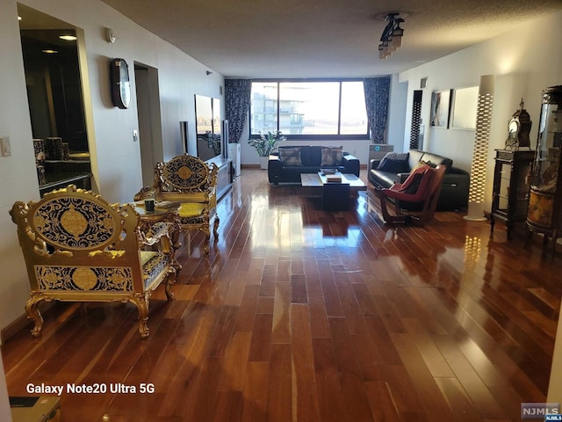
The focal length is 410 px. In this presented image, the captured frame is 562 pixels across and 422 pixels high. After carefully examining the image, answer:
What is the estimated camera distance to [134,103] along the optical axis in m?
4.39

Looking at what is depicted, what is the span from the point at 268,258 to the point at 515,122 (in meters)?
3.13

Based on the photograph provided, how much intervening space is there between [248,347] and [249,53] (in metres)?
5.18

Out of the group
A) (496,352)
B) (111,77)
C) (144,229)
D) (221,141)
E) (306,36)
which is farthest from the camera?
(221,141)

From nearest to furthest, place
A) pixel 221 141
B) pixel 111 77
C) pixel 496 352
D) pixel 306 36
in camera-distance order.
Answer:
pixel 496 352 < pixel 111 77 < pixel 306 36 < pixel 221 141

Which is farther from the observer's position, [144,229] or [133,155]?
[133,155]

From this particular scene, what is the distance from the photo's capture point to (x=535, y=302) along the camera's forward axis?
3039mm

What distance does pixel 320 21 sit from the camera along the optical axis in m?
4.28

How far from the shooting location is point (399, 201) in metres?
5.52

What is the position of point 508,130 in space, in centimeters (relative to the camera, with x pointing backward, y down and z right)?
(-472, -93, 264)

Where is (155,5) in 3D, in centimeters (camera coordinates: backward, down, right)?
(-371, -187, -114)

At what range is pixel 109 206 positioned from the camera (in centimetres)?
236

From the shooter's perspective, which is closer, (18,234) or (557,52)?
(18,234)

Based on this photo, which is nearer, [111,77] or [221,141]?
[111,77]

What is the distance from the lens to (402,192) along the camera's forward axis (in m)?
5.22

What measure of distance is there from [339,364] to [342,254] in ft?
6.29

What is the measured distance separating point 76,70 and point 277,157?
16.6 ft

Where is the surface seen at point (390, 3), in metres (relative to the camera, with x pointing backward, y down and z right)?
(-3.60, -1.84, 0.97)

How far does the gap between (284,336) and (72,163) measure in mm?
2416

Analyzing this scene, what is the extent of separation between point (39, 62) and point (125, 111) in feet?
2.84

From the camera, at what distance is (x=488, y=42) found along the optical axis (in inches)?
215

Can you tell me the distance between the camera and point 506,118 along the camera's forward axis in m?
5.12

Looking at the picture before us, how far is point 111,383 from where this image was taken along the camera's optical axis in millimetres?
2143
